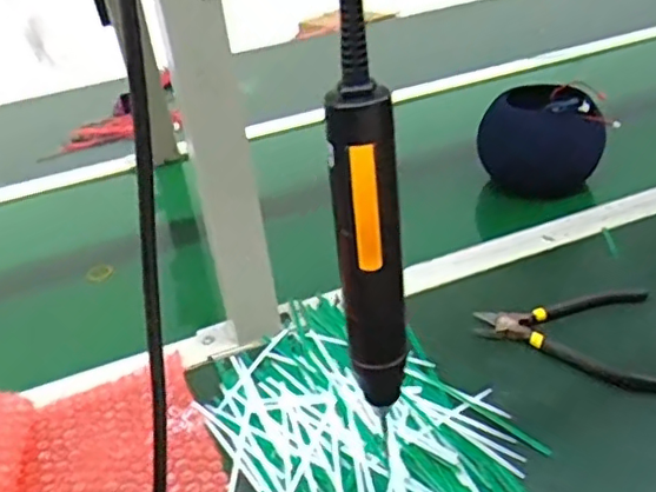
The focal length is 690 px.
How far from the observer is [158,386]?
275mm

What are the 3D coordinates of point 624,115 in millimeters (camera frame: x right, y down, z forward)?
(483, -210, 1136)

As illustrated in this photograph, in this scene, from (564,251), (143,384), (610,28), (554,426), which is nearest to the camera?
(554,426)

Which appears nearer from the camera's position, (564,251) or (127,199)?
(564,251)

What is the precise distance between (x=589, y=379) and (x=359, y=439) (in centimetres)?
19.1

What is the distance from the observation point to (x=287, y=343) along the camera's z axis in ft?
1.96

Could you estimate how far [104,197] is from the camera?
99.6cm

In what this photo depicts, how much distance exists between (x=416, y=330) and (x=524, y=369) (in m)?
0.10

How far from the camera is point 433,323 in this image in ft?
1.98

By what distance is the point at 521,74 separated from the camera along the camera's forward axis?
1.24 meters

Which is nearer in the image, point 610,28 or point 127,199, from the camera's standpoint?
point 127,199

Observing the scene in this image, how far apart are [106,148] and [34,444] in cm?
62.4

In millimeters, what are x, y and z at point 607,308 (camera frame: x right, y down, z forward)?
(242, 55, 597)

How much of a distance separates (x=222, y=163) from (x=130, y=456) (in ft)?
0.76

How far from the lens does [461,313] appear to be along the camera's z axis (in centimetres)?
61.4

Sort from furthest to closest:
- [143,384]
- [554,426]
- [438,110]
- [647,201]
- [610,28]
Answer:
[610,28] → [438,110] → [647,201] → [143,384] → [554,426]

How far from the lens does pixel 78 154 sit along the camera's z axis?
1.06m

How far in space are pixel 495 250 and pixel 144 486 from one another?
0.41 metres

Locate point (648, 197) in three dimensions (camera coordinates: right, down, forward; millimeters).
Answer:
(361, -54, 782)

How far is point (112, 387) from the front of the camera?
569mm

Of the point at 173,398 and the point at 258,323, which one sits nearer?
the point at 173,398

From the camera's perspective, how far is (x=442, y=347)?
57.2cm

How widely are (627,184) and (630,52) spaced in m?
0.28
